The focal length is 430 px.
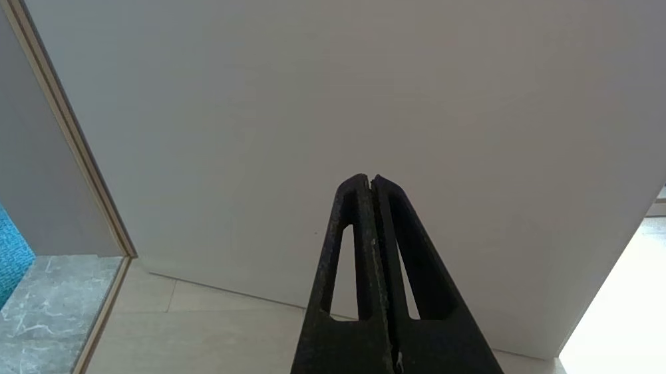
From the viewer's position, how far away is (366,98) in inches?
23.90

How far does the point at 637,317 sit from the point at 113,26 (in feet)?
3.754

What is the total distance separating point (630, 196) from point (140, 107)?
75.6 cm

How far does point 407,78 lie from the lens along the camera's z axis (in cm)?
57.4

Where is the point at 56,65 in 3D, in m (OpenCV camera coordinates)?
(-0.457, -0.201, 0.714)

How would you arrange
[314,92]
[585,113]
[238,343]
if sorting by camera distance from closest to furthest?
[585,113] → [314,92] → [238,343]

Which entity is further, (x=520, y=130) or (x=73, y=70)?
(x=73, y=70)

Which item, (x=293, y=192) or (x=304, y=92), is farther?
(x=293, y=192)

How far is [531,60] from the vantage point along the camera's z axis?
0.521 meters

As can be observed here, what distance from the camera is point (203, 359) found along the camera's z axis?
2.799 feet

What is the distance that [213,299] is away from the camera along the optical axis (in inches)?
38.01

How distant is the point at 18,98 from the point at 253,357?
65.4 cm

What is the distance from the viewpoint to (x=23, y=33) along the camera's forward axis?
2.295 feet

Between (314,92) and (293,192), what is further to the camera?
(293,192)

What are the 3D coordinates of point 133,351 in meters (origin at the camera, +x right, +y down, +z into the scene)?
(-0.410, 0.339, 0.864)

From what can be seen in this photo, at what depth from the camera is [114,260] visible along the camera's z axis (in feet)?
3.380

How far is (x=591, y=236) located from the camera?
645 mm

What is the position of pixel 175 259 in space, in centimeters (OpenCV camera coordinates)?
(-35.6, 16.4, 96.4)

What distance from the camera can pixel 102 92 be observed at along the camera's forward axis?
0.723 meters

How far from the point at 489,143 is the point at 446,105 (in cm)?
8.1

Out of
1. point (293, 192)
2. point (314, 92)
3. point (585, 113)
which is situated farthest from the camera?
point (293, 192)

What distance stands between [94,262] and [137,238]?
17.8cm

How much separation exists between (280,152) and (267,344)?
1.396 ft
